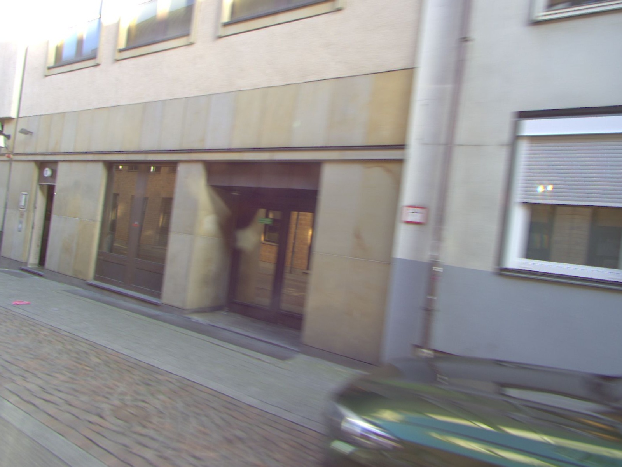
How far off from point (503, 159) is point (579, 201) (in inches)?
33.1

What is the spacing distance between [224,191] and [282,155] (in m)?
1.92

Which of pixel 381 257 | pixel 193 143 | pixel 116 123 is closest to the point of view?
pixel 381 257

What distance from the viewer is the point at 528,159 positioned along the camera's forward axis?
14.4 ft

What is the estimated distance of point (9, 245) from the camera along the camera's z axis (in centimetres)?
996

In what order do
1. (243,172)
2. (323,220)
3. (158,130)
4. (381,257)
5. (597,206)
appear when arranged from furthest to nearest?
(158,130), (243,172), (323,220), (381,257), (597,206)

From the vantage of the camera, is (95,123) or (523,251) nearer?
(523,251)

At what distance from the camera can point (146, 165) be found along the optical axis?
7.66 meters

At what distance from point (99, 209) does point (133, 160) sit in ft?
4.91

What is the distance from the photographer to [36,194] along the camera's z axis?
382 inches

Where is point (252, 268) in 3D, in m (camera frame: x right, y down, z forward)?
(-1.26, 0.73, 8.24)

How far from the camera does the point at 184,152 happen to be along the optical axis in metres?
6.84

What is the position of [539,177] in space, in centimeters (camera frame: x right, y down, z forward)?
(247, -58, 431)

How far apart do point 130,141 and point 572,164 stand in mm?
7472

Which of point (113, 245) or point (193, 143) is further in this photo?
point (113, 245)

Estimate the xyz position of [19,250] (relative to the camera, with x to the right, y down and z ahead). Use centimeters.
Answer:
(-762, 43, 964)

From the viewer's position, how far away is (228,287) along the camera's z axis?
25.0 feet

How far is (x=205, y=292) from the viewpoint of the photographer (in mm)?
7019

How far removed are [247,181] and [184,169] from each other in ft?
4.58

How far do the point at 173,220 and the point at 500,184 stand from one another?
17.4ft

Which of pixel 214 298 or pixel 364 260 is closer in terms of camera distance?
pixel 364 260

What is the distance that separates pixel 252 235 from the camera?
8065 mm

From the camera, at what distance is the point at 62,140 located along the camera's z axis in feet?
29.7
